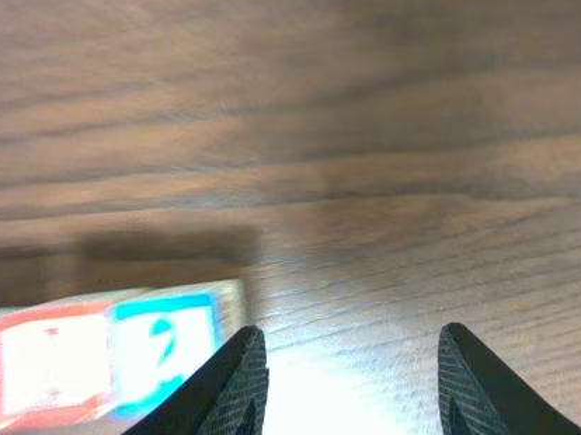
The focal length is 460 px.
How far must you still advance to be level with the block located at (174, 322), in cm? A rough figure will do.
About 3 centimeters, forward only.
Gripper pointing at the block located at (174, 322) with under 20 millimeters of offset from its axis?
No
